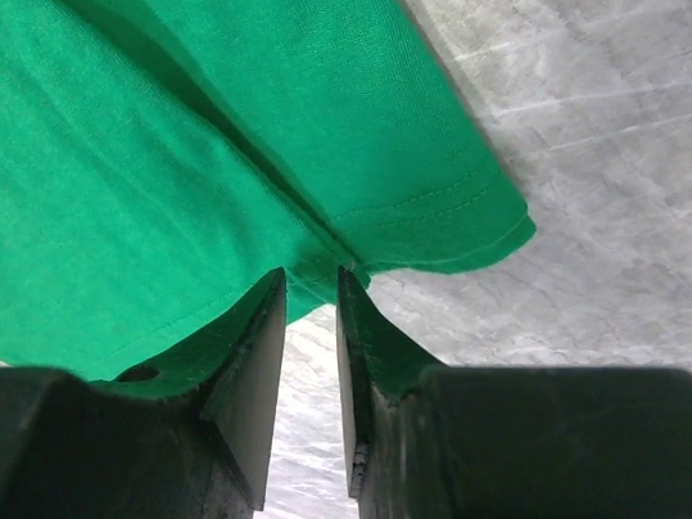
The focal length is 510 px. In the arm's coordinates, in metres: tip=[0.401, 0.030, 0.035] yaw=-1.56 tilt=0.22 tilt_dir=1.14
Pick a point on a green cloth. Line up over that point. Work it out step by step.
Green cloth: at (167, 107)
Going straight down, the gripper lands at: (319, 244)
Gap right in the image: about -0.042 m
Gap up in the image: about 0.043 m
Image right, in the arm's axes = (cos(yaw), sin(yaw)) = (cos(-1.56), sin(-1.56)) = (0.011, -1.000)
Image up, in the arm's axes = (-sin(yaw), cos(yaw)) = (1.000, 0.011)
Move = gap right * image right + gap up * image up = -0.042 * (0.011, -1.000) + 0.043 * (1.000, 0.011) = (0.043, 0.042) m
Target = tip + move = (0.401, 0.030) + (0.043, 0.042) = (0.444, 0.072) m
Distance to move = sqrt(0.043^2 + 0.042^2) = 0.060 m
Lined up before moving (within 0.02 m)? 0.060 >= 0.02, so no
